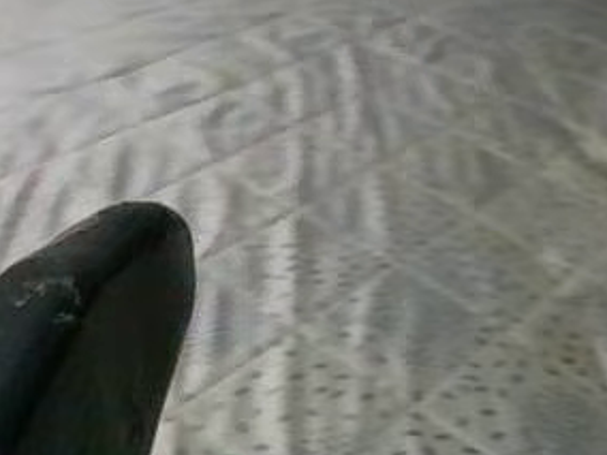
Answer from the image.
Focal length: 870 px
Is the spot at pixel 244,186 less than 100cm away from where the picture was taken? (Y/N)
Y

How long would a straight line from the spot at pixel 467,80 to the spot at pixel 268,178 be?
About 26.8cm

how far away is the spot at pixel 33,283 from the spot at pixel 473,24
About 96.4cm

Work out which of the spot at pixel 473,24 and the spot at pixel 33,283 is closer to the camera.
The spot at pixel 33,283

